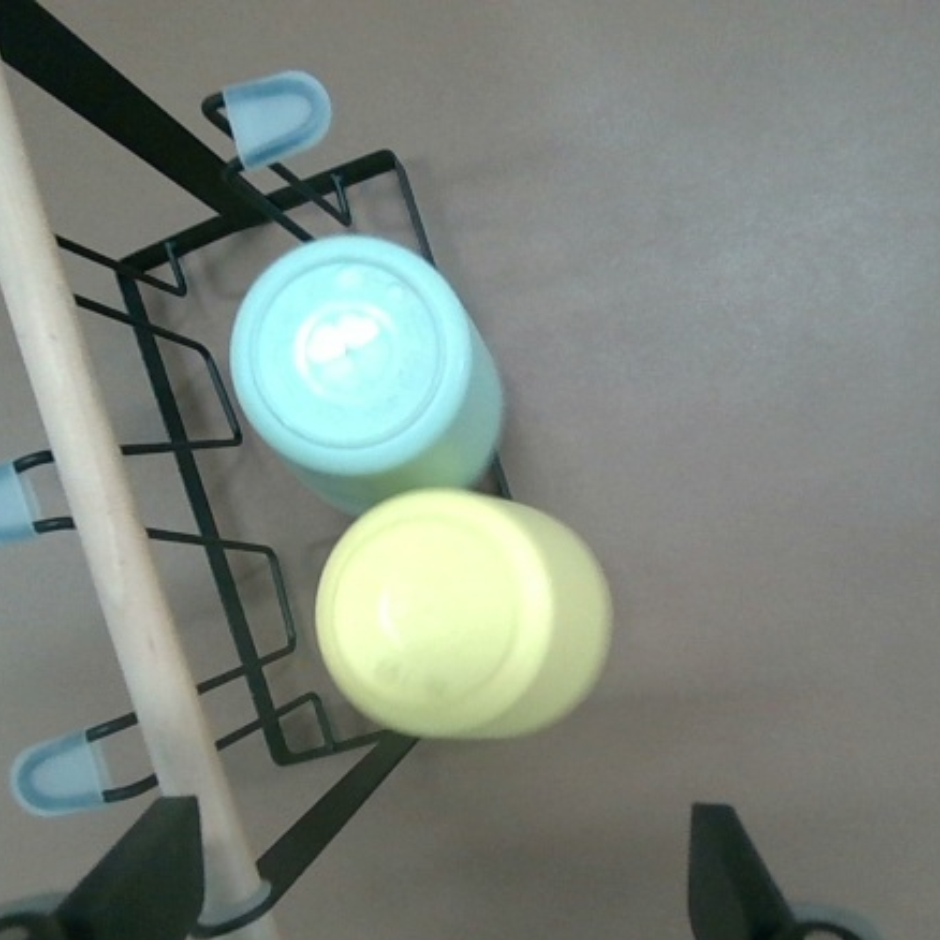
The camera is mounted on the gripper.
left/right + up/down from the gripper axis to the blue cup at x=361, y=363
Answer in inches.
Left by 0.9 in, up by 3.6 in

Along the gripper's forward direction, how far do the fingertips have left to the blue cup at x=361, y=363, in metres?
0.036 m

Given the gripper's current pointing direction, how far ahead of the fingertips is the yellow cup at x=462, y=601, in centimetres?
1.6 cm

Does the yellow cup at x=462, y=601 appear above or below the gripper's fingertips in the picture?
Above

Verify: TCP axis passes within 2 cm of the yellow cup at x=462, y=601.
No

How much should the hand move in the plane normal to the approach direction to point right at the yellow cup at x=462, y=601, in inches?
Right by 0.1 in, up by 1.6 in

